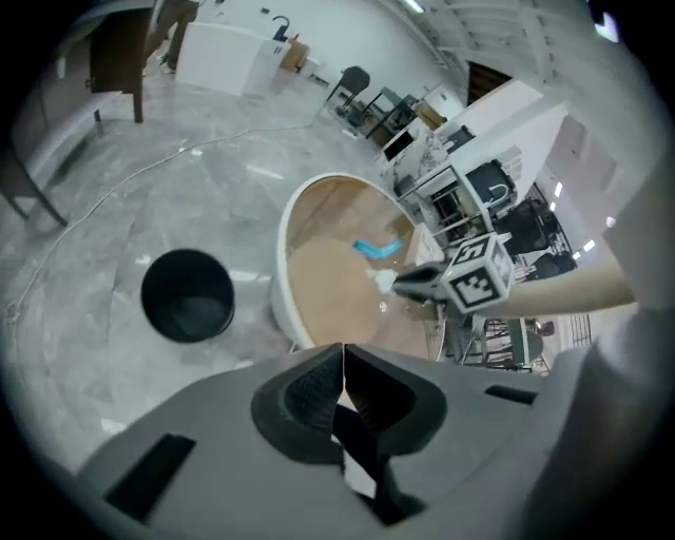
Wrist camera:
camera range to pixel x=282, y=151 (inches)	35.3
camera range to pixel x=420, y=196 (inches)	66.6
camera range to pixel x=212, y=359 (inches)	15.8
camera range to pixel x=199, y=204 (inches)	20.2
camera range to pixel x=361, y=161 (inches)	62.2
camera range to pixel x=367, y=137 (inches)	81.4
